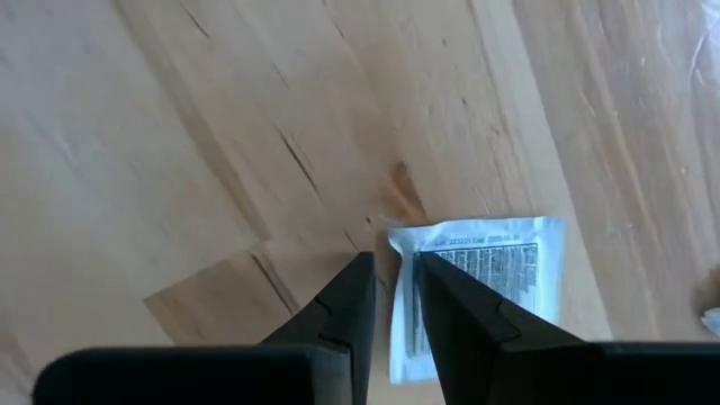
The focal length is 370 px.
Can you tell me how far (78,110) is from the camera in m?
0.10

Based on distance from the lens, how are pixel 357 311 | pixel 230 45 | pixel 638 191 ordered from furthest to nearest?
1. pixel 638 191
2. pixel 230 45
3. pixel 357 311

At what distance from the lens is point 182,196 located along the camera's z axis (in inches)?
4.14

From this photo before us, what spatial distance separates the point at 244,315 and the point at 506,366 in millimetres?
88

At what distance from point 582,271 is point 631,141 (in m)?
0.05

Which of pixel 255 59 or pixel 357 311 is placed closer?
pixel 357 311

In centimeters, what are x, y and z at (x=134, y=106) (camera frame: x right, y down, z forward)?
(-6.3, -2.6, 9.7)

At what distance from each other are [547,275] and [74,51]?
154 mm

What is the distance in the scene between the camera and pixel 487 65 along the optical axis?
10.5cm

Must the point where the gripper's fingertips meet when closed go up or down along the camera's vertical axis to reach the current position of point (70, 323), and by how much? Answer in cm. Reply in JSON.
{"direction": "down", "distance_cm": 1.9}

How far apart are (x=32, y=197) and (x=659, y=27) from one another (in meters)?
0.19

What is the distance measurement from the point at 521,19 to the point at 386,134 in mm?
50

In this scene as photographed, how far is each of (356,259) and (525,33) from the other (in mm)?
80

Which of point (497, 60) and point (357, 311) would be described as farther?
point (497, 60)

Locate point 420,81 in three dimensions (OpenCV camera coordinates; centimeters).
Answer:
(1.5, -3.5, 10.4)

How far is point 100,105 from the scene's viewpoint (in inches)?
3.79

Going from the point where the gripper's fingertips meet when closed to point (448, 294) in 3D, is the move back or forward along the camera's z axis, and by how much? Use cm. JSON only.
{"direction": "back", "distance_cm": 3.2}

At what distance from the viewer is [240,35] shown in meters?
0.10

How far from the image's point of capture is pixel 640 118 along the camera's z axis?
4.49 inches

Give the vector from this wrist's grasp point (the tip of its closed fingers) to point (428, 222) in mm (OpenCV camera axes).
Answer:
(9, -12, 6)

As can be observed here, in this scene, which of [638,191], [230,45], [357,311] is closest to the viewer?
[357,311]

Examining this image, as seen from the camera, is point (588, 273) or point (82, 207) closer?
point (82, 207)

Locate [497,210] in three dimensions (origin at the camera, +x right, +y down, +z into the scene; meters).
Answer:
(0.042, 0.003, 0.117)

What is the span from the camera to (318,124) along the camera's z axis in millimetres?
104

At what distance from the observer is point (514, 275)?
12.1cm

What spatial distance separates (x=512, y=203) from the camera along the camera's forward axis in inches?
4.60

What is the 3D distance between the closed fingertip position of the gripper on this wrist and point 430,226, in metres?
0.01
